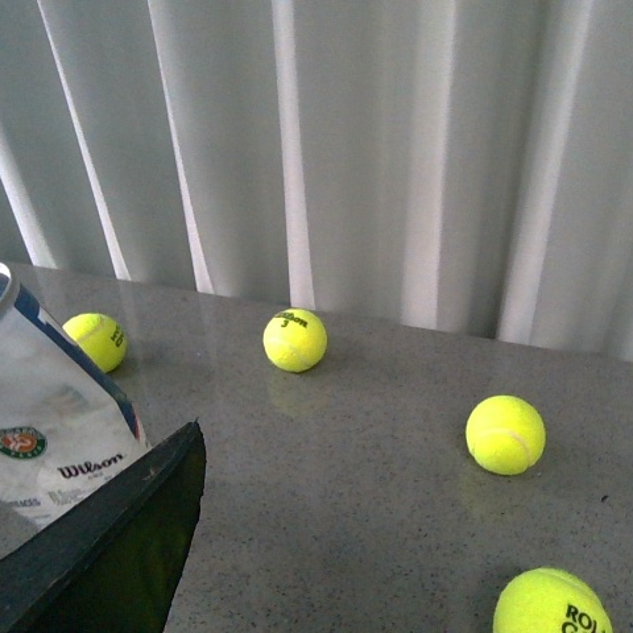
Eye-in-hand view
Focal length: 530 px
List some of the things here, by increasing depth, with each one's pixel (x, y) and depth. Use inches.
yellow tennis ball: [547, 599]; 11.8 in
yellow tennis ball: [504, 434]; 16.9 in
yellow tennis ball: [99, 336]; 21.4 in
yellow tennis ball: [294, 340]; 21.7 in

